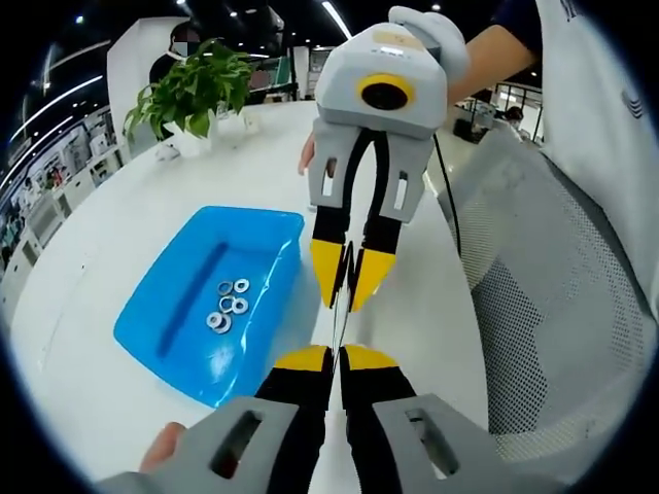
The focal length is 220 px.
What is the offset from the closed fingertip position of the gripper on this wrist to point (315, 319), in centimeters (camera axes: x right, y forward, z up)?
(-1.9, 6.1, -0.2)

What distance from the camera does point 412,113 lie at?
95 mm

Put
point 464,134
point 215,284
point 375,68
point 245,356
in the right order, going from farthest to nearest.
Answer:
1. point 464,134
2. point 215,284
3. point 245,356
4. point 375,68

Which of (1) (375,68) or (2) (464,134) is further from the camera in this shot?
(2) (464,134)

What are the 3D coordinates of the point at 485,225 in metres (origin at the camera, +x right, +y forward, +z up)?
(0.214, 0.251, 0.031)

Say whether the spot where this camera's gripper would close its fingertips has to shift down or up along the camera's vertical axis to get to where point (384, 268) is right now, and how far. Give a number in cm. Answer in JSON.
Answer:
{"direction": "up", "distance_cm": 4.6}

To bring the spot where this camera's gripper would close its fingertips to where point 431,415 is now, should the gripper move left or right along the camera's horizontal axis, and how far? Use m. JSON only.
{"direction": "right", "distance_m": 0.025}

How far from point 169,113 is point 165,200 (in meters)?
0.228

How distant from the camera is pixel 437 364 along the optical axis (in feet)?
0.471

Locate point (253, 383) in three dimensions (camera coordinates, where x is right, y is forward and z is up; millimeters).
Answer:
(-56, 123, -95)

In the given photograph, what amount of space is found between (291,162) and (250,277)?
29.9 cm

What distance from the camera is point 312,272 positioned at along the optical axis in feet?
0.705

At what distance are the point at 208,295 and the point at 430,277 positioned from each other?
22.6 centimetres

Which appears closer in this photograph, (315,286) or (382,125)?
(382,125)

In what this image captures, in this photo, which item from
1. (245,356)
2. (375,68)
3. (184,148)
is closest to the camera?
(375,68)

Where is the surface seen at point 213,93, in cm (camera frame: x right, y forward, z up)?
(-30.7, 38.7, 39.7)

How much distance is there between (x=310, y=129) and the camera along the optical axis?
2.091 ft

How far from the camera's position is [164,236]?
0.248 meters

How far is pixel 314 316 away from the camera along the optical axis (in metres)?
0.179

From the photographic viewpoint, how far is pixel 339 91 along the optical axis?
0.292 ft

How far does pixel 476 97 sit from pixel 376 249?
5157mm

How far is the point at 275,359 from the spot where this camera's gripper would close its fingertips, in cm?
6.5

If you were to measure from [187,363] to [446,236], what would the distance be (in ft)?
1.048

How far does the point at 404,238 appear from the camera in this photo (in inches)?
10.00

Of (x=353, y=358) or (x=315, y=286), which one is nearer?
(x=353, y=358)

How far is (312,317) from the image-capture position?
0.178 m

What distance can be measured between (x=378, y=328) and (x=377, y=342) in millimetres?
13
